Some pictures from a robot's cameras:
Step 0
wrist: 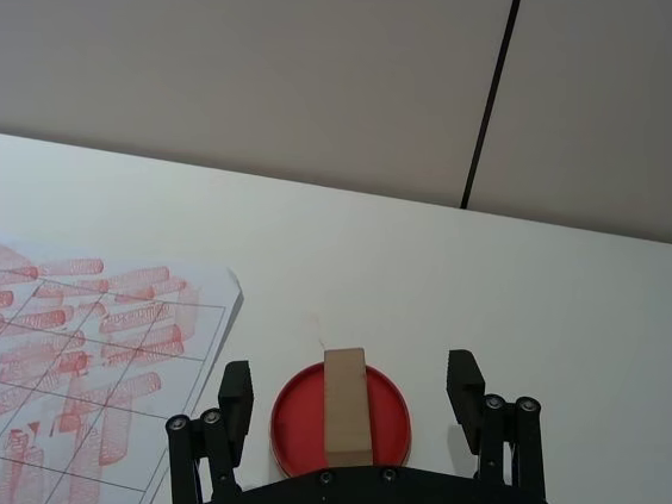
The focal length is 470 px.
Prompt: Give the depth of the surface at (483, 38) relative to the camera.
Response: 290 mm

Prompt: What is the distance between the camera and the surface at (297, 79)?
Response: 334 mm

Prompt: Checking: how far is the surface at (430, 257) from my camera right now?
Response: 313 mm

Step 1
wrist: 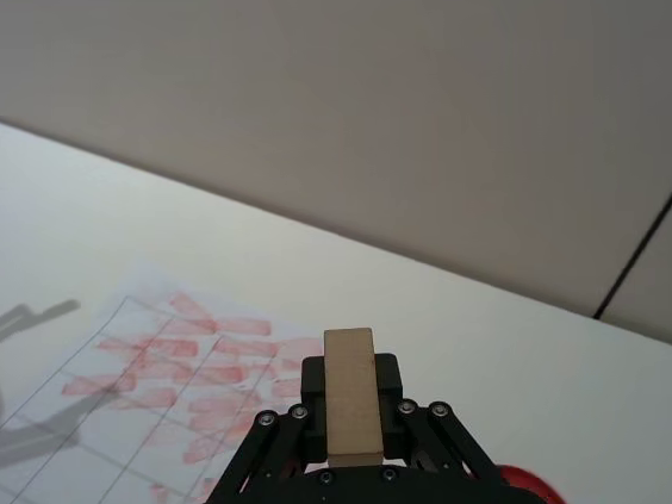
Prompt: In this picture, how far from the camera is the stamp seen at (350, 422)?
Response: 143 mm

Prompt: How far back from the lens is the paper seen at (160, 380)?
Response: 296 mm

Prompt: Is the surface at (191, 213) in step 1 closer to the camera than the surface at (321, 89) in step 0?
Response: no

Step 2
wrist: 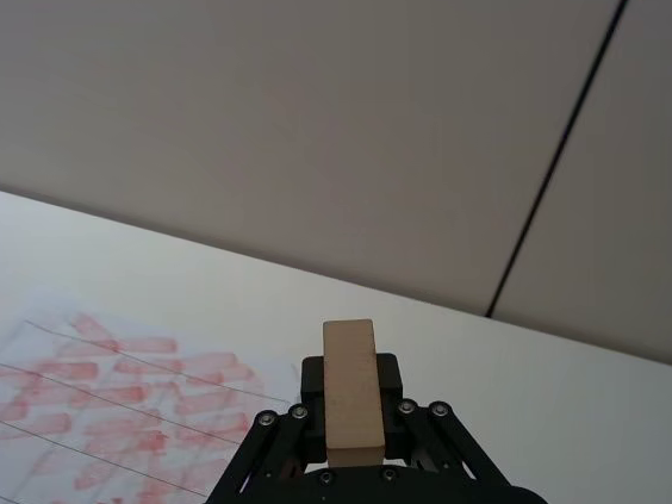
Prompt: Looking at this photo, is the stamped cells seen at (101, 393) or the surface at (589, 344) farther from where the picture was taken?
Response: the surface at (589, 344)

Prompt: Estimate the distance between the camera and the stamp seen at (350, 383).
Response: 149 mm

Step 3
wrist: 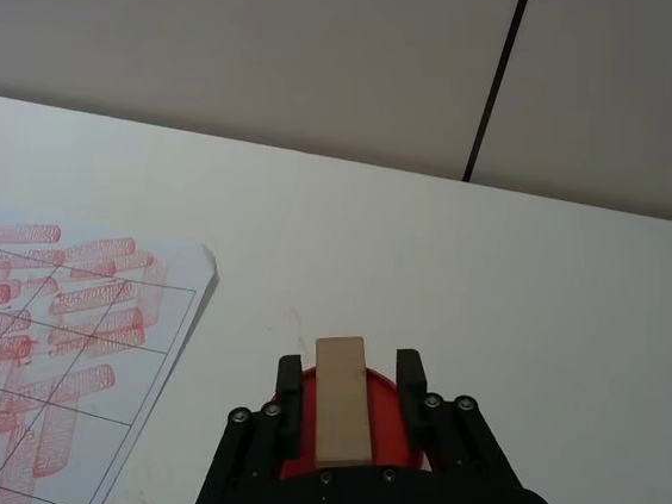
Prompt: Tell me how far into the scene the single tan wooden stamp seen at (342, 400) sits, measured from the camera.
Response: 148 mm

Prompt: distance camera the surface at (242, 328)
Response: 231 mm

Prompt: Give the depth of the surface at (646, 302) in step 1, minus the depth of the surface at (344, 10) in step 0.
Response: 58 mm

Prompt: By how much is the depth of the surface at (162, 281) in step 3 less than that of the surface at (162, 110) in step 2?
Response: 146 mm

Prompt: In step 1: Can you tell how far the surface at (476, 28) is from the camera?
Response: 303 mm

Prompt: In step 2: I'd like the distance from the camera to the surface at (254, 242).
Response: 435 mm

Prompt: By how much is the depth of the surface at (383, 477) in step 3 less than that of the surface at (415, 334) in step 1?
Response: 228 mm

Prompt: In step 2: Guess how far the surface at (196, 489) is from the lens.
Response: 260 mm

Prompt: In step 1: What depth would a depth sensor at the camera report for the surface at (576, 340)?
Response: 348 mm

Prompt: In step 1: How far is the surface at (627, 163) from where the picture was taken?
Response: 311 mm

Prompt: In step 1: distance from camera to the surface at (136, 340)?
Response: 315 mm

